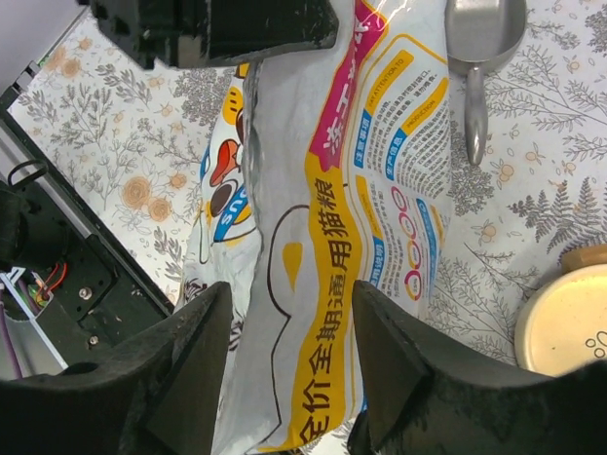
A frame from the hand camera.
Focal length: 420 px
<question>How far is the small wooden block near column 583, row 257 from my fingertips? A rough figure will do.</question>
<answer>282 mm</answer>
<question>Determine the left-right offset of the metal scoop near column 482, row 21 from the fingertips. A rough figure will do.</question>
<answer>193 mm to the right</answer>
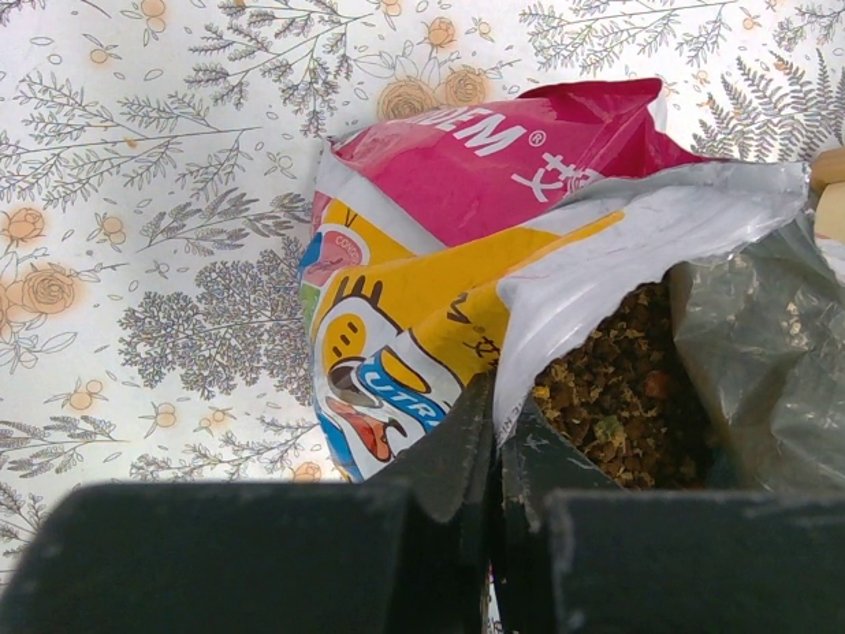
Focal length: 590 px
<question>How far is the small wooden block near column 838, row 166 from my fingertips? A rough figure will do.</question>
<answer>390 mm</answer>
